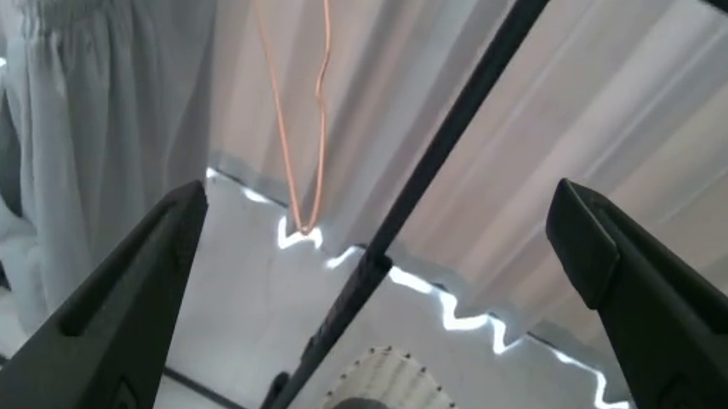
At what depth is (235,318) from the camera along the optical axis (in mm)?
1204

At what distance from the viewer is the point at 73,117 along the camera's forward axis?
0.309m

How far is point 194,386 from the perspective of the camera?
41.24 inches

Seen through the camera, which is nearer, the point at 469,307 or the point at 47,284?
the point at 47,284

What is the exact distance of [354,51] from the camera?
43.12 inches

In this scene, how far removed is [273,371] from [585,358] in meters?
1.059

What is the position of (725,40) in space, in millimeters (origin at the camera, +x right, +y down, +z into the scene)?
(644, -292, 831)

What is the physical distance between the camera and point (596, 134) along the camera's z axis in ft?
3.379

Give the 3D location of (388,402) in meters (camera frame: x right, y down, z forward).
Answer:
(0.047, 0.373, 0.859)

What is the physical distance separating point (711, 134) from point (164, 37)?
102.6cm

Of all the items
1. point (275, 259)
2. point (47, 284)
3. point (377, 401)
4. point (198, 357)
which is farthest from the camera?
point (275, 259)

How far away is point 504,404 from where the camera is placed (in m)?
1.426

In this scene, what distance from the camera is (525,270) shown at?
1.370 metres

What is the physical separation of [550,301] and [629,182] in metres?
0.508

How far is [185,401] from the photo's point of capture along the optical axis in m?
1.021

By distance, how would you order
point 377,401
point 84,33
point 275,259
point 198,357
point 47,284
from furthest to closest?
point 275,259, point 198,357, point 377,401, point 47,284, point 84,33

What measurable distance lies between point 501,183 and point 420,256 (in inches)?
15.75

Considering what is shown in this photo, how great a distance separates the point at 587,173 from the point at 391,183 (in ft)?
1.626

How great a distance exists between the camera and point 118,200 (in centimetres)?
42.4

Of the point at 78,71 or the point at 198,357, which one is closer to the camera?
the point at 78,71

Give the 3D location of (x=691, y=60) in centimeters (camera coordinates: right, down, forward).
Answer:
(62.2, -27.4, 88.4)

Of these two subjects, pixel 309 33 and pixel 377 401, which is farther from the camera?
pixel 309 33

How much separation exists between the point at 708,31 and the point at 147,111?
937 millimetres
